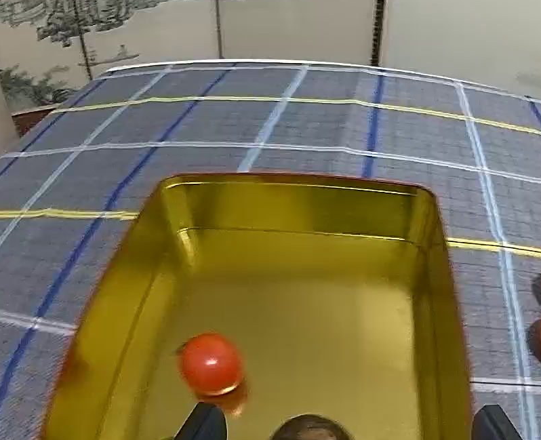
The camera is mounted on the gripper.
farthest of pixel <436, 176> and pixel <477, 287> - Pixel <436, 176>
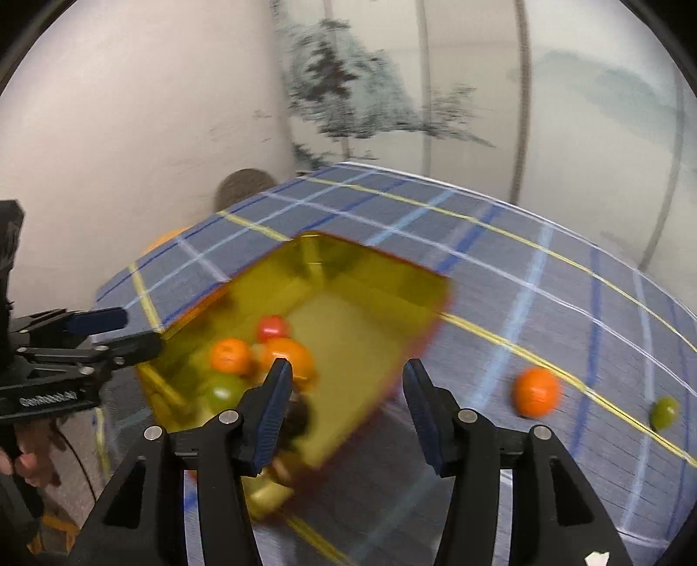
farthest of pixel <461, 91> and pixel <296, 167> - Pixel <296, 167>
